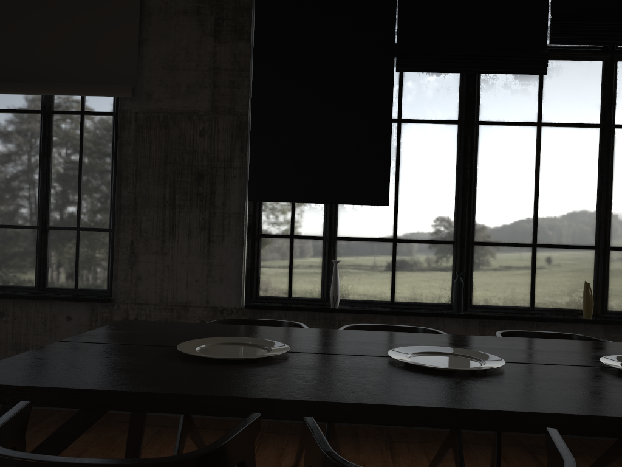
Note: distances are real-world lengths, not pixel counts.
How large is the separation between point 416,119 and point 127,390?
11.8ft

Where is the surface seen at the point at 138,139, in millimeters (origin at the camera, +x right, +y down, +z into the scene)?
(-1503, -967, 4682)

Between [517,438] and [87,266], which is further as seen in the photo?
[87,266]

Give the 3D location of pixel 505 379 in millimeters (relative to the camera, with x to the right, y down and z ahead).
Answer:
(794, 523, 2196)

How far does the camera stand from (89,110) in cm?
481

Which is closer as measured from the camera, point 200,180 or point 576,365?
point 576,365

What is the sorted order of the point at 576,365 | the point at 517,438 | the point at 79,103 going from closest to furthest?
the point at 576,365 < the point at 517,438 < the point at 79,103

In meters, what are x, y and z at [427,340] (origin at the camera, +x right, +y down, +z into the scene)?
(0.67, 0.51, 3.07)

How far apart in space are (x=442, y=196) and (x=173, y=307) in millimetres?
2523

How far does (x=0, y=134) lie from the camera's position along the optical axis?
4854 mm

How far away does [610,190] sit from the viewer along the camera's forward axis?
457cm

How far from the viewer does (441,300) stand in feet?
15.3

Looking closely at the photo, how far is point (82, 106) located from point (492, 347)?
4.00 m

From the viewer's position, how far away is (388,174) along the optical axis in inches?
181

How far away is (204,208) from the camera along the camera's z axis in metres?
4.66

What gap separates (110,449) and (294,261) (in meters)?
2.04

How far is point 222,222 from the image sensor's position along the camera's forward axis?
465 centimetres

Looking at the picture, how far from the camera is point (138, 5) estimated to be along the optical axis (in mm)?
4641

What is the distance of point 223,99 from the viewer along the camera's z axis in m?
4.64

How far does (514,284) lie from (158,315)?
10.1ft

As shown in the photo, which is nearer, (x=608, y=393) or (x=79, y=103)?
(x=608, y=393)

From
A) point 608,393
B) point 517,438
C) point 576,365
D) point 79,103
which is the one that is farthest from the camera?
point 79,103

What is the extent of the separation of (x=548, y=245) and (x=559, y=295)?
0.44 m
